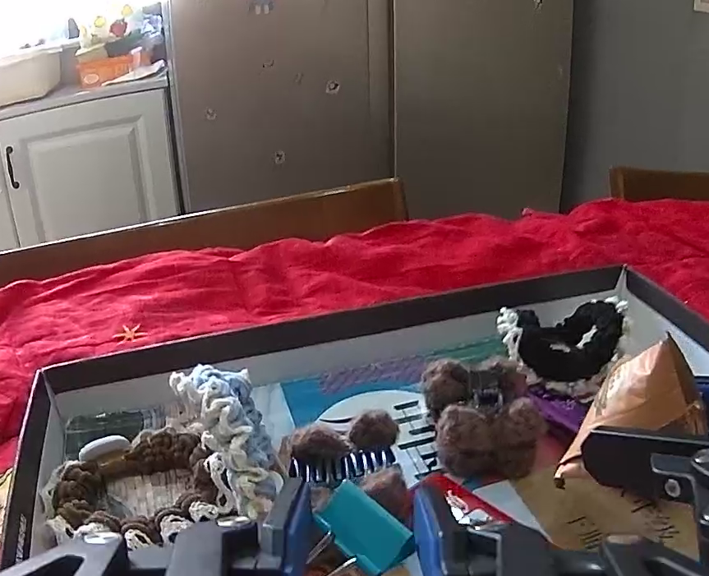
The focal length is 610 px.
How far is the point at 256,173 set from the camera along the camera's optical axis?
124.1 centimetres

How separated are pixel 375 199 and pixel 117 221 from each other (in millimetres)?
1183

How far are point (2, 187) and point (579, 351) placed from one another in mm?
1535

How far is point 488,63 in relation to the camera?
50.62 inches

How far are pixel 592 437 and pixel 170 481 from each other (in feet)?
0.54

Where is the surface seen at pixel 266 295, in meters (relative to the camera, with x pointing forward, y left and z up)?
(0.377, 0.054, -0.004)

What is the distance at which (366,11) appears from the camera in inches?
45.79

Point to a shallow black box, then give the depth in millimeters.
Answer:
(287, 335), 284 millimeters

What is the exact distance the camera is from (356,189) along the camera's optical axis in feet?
1.78

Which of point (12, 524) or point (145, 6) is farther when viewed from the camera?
point (145, 6)

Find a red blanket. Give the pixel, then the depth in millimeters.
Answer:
(221, 288), 383 millimeters

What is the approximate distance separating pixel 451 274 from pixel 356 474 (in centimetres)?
22.5

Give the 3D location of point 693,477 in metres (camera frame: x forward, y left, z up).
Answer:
(0.128, -0.083, -0.045)

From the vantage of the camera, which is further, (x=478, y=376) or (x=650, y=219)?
(x=650, y=219)

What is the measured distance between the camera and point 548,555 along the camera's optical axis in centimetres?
8.8

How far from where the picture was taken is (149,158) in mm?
1488

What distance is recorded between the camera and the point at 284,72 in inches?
46.11

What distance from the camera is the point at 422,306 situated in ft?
0.99

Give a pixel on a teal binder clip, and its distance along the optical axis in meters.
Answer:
(366, 538), 0.139 meters
